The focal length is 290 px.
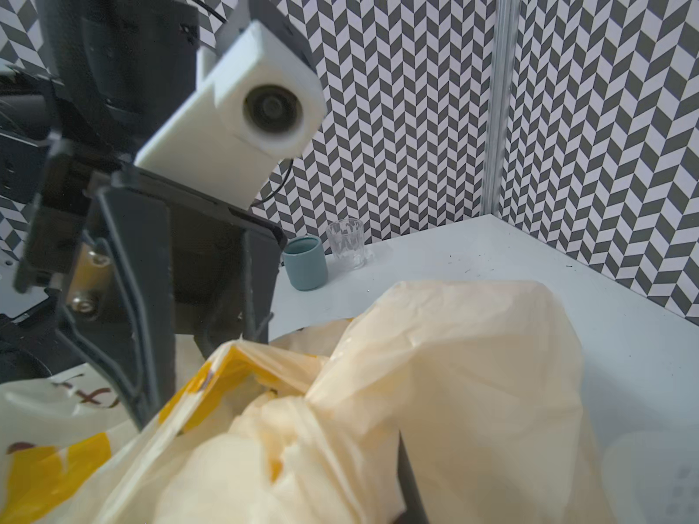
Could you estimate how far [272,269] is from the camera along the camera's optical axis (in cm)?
14.7

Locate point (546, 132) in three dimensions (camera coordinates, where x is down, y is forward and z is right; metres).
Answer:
(-0.223, 0.549, 0.366)

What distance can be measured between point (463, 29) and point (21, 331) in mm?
796

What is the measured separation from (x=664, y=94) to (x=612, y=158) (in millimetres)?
89

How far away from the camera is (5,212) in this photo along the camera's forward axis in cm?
48.8

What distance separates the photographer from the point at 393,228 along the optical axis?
74.8 centimetres

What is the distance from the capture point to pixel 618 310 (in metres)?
0.426

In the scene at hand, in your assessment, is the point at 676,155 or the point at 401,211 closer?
the point at 676,155

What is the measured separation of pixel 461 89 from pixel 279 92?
25.57 inches

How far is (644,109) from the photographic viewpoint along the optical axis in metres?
0.399

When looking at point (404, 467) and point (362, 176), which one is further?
point (362, 176)

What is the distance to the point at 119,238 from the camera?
97mm

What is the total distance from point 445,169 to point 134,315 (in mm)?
720

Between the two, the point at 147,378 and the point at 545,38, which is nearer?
the point at 147,378

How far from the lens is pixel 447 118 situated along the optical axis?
0.658 meters

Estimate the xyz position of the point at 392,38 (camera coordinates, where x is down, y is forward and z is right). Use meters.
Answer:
(-0.394, 0.564, 0.082)

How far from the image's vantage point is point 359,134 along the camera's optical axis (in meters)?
0.629
